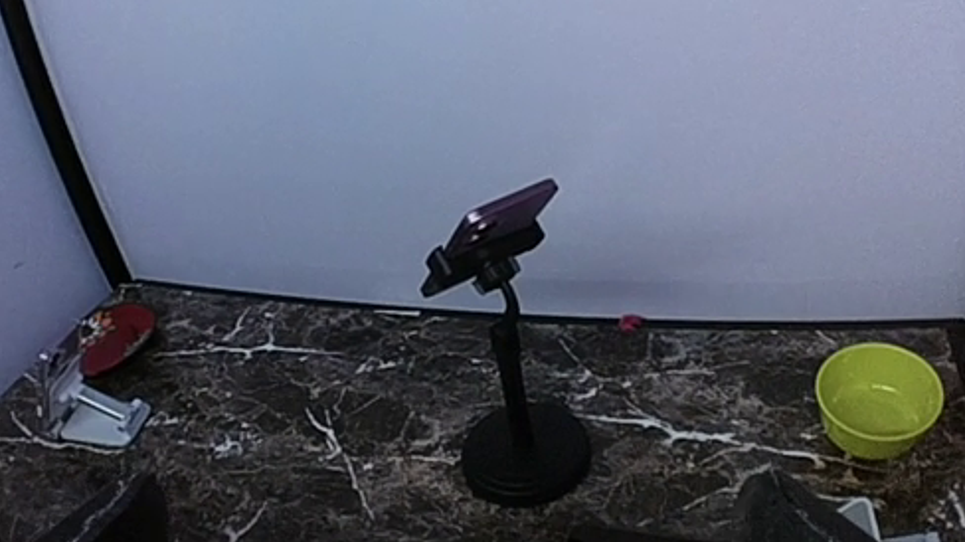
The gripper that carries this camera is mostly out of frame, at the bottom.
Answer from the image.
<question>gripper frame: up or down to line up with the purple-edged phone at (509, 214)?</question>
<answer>down</answer>
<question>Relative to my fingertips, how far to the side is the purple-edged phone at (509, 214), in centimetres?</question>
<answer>3.7 centimetres to the right</answer>
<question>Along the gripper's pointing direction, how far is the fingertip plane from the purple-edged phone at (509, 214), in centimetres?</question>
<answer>about 31.4 centimetres</answer>
